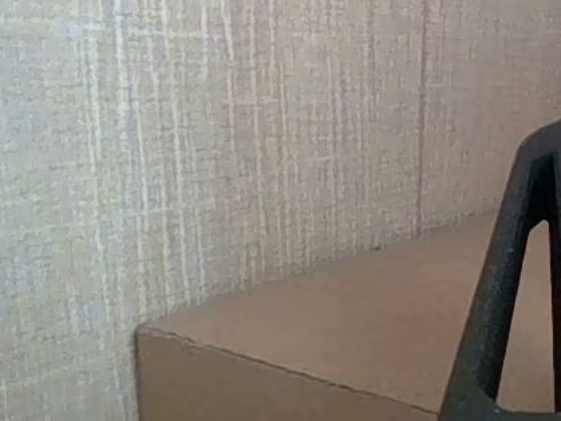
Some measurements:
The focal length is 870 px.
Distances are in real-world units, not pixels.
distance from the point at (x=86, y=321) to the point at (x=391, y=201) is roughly 83 millimetres
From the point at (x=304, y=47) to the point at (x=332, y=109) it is 15 millimetres.
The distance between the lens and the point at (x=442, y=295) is 172 millimetres.
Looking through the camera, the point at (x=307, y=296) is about 175 millimetres away.
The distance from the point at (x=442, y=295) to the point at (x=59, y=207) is 72 millimetres.
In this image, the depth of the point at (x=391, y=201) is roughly 210 millimetres.
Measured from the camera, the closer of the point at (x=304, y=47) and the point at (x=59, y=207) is the point at (x=59, y=207).
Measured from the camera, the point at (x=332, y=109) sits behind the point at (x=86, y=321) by 39 millimetres.
